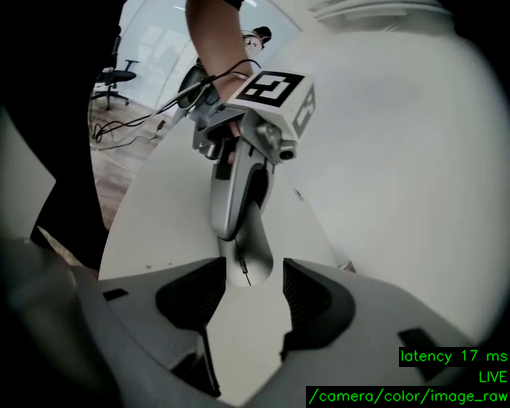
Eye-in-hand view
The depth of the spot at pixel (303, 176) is 61 centimeters.
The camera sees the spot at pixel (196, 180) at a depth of 24 centimeters.
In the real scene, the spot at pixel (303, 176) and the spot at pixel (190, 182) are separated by 56 centimeters, point to point.
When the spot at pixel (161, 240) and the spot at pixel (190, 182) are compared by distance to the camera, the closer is the spot at pixel (161, 240).
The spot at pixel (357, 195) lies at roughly 40 centimeters from the camera.
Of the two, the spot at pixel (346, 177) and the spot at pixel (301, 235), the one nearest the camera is the spot at pixel (301, 235).
